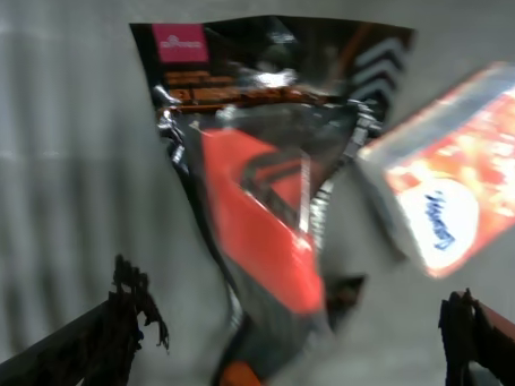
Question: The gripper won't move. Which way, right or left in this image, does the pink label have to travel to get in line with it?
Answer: right

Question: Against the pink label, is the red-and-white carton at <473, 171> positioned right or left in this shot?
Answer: right

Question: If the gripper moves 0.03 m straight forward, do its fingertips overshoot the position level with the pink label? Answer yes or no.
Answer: no

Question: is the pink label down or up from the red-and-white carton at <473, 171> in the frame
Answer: up

